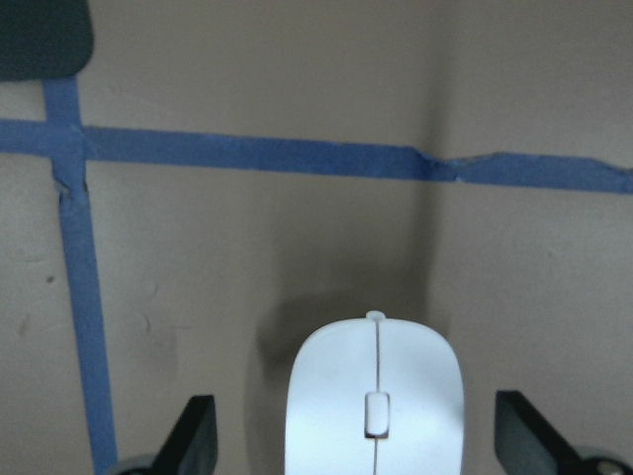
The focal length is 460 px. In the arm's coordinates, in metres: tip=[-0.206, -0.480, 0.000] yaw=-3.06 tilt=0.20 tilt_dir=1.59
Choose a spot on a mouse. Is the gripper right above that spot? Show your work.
Mouse: pixel (375, 382)
Where the gripper would land: (353, 406)
Error right in the picture ≈ 0.006 m
Error up in the picture ≈ 0.021 m
Picture right, in the arm's axes = (cos(yaw), sin(yaw)) = (cos(-3.06), sin(-3.06)) = (-0.997, -0.082)
Picture up, in the arm's axes = (-sin(yaw), cos(yaw)) = (0.082, -0.997)
Move = error right × picture right + error up × picture up = 0.006 × (-0.997, -0.082) + 0.021 × (0.082, -0.997) = (-0.004, -0.021) m
Goal = tip + move = (-0.206, -0.480) + (-0.004, -0.021) = (-0.210, -0.501) m
Length of the move = √((-0.004)² + (-0.021)²) = 0.021 m
Lined up (within 0.02 m)? 0.021 ≥ 0.02, so no
